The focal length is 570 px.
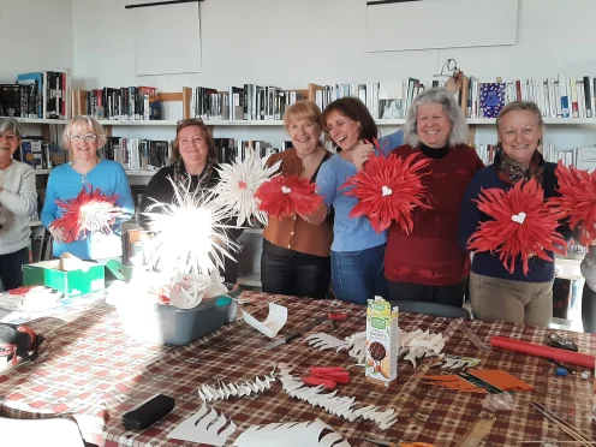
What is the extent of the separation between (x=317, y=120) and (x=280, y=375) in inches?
58.4

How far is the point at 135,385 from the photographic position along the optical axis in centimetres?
153

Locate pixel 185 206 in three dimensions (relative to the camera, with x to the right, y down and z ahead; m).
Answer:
(-0.41, -0.06, 2.07)

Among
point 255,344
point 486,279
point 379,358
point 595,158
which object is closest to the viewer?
point 379,358

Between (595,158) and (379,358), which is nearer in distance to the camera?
(379,358)

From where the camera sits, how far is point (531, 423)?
51.7 inches

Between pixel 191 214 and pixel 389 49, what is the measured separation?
2.87m

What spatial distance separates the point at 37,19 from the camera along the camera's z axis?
204 inches

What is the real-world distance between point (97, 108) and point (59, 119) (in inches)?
13.4

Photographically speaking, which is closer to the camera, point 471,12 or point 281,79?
point 471,12

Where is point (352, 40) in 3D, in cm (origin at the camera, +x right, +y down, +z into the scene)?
(43, -143, 445)

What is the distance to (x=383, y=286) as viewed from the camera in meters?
2.62

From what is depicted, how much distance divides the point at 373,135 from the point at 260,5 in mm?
2595

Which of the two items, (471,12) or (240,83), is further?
(240,83)

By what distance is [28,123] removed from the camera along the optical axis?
16.7 ft

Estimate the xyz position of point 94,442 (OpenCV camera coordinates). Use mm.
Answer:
(-475, 512, 1336)

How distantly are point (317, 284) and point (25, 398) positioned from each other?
1595 mm

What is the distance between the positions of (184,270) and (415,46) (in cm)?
295

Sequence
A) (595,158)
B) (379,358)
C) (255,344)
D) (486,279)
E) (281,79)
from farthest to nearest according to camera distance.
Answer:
(281,79), (595,158), (486,279), (255,344), (379,358)

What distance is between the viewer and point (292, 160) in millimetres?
2864

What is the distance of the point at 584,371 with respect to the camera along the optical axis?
1.59 metres

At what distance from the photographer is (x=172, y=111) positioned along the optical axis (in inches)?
203

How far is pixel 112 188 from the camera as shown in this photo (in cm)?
304
